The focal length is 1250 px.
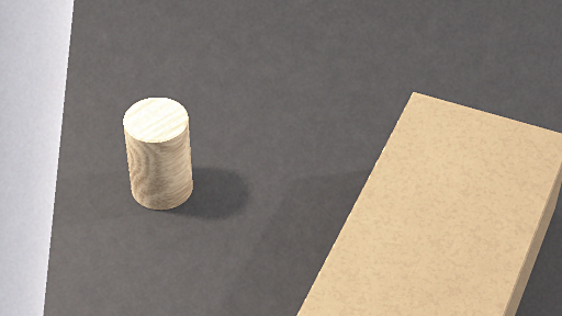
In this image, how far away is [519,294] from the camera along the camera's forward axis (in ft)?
2.203

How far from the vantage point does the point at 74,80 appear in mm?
817

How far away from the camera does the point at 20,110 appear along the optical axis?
28.6cm

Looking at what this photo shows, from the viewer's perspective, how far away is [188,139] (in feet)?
2.349

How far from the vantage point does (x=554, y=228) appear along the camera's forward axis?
2.395 ft

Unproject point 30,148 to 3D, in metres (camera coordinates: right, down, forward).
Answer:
(-0.060, -0.002, 0.297)

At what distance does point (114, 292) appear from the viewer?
695 mm

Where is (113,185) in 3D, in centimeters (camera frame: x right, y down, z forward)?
(-10.1, 1.7, 75.2)

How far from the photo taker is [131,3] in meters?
0.873

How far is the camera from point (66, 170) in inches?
29.93

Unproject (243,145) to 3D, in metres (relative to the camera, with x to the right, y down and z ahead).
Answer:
(-0.023, -0.008, 0.776)

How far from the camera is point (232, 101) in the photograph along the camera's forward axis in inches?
31.65
